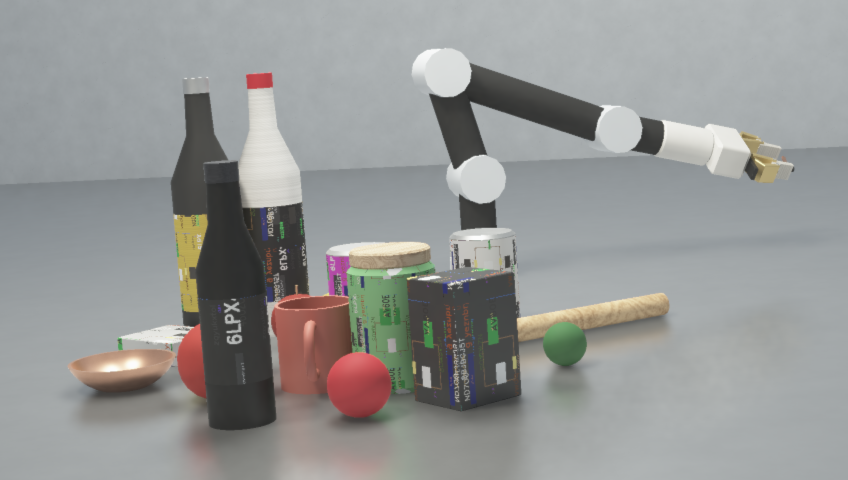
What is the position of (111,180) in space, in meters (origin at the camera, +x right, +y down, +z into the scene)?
(-0.907, -0.173, 4.236)

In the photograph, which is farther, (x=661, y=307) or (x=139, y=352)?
(x=661, y=307)

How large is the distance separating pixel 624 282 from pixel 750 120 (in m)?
1.993

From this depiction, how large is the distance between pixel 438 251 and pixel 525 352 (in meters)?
0.801

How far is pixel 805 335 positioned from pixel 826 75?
2.345 metres

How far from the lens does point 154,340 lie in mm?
1568

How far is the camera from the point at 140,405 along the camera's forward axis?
1382mm

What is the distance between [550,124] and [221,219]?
834 millimetres

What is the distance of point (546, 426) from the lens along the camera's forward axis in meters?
1.208

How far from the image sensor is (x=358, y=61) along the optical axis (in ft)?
13.189

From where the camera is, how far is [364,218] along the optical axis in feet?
9.254

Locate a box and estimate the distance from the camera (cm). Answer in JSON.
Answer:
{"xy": [464, 337], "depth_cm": 127.3}

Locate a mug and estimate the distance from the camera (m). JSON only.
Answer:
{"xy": [311, 341], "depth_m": 1.340}

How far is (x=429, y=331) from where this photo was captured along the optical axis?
4.250 ft

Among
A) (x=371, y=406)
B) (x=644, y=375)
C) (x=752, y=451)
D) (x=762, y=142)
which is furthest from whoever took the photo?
(x=762, y=142)

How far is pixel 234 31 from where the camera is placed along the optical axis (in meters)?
4.105

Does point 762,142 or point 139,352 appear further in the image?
point 762,142

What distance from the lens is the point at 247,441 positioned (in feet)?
4.019

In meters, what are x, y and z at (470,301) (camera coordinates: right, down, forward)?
(0.041, 0.054, 1.275)
